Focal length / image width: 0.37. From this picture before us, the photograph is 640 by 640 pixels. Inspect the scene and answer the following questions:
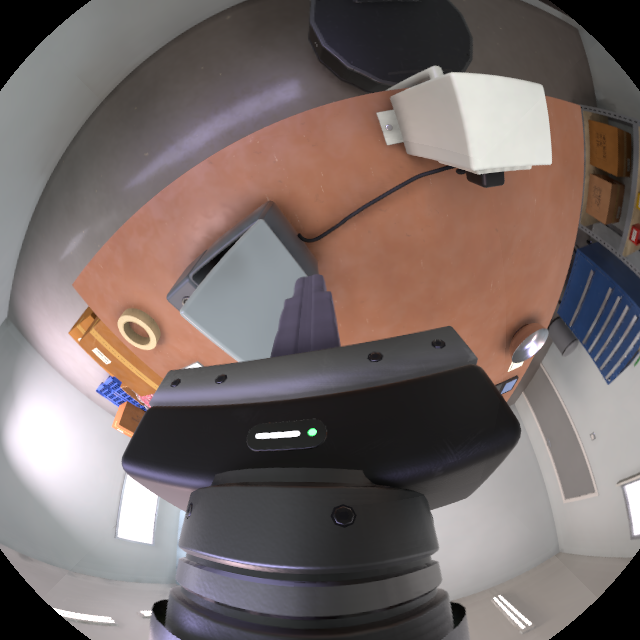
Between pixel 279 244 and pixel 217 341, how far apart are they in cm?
12.0

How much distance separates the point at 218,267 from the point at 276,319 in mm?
80

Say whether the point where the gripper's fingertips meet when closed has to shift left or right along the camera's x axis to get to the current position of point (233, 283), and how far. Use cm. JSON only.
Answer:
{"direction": "left", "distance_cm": 7.1}

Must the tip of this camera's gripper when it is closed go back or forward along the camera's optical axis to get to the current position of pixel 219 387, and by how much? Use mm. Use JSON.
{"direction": "back", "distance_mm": 115}

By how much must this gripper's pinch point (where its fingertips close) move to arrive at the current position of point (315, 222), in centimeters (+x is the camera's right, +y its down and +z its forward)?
(-0.1, -12.1, 14.9)

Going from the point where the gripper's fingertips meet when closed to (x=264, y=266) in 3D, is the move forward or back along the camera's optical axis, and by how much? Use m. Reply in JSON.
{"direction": "forward", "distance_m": 0.043}

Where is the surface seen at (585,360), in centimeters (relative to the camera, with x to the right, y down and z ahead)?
(278.3, 42.4, 132.0)

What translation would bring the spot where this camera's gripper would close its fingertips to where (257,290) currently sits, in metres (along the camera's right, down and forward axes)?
(-0.054, -0.005, 0.037)

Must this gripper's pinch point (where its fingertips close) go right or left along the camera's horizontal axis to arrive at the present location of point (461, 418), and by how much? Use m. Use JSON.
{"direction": "right", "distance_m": 0.038}

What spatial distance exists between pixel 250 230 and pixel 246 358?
0.406 feet

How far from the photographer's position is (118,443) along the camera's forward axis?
2629 mm

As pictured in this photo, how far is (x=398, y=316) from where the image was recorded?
468 mm

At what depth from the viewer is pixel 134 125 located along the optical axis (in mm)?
592

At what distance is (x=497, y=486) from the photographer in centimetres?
229.3

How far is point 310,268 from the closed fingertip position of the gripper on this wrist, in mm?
140

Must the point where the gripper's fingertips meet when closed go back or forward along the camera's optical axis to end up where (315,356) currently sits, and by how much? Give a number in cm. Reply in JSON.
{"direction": "back", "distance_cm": 10.9}

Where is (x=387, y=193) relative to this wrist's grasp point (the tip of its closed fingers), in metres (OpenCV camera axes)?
(0.097, -0.147, 0.095)

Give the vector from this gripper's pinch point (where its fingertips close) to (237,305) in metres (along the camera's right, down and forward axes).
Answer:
(-0.068, 0.010, 0.021)

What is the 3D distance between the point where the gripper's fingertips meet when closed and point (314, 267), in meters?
0.162

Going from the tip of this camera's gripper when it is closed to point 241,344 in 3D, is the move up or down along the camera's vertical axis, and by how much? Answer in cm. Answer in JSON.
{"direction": "down", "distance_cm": 4.6}
